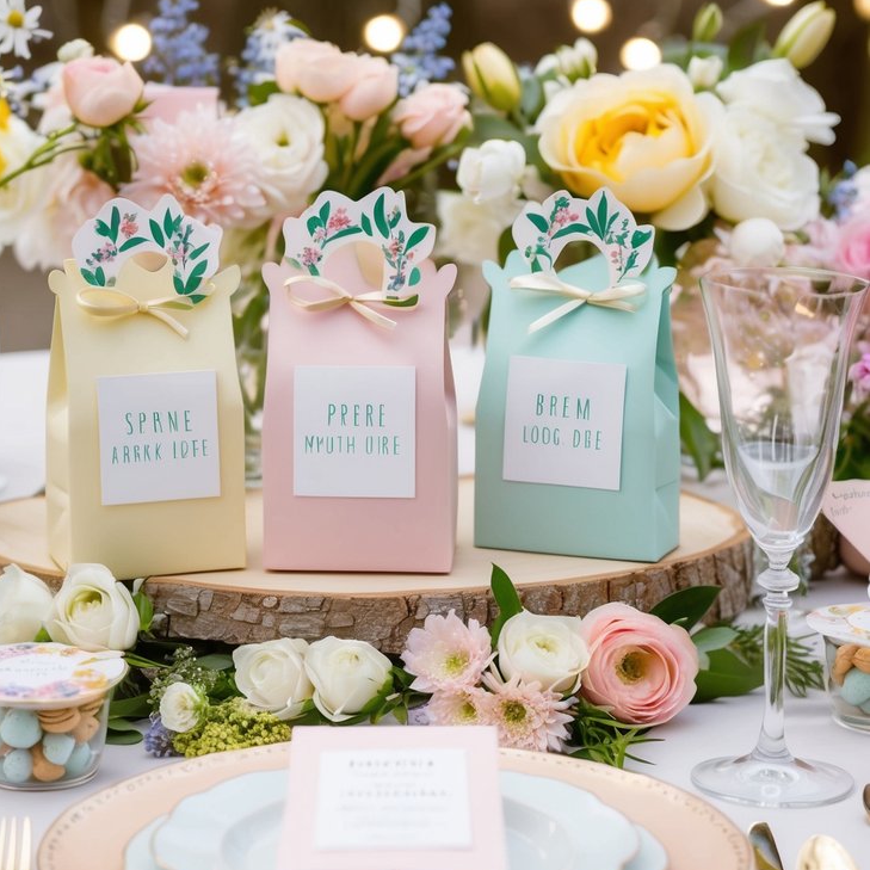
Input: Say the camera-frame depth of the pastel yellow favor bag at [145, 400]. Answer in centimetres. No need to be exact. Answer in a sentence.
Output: Along the camera's viewing axis, the pastel yellow favor bag at [145, 400] is 143 centimetres out.
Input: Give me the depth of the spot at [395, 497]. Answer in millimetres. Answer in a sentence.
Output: The spot at [395, 497] sits 1436 millimetres from the camera.
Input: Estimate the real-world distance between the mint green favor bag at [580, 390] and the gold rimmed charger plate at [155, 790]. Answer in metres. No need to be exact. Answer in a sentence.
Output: Measured point to point, the mint green favor bag at [580, 390] and the gold rimmed charger plate at [155, 790] are 0.39 metres apart.
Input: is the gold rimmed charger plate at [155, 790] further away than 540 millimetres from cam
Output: yes
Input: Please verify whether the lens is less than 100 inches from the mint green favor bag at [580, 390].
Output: yes
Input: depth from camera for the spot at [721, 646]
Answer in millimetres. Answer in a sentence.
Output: The range from the camera to the spot at [721, 646] is 1419 millimetres.
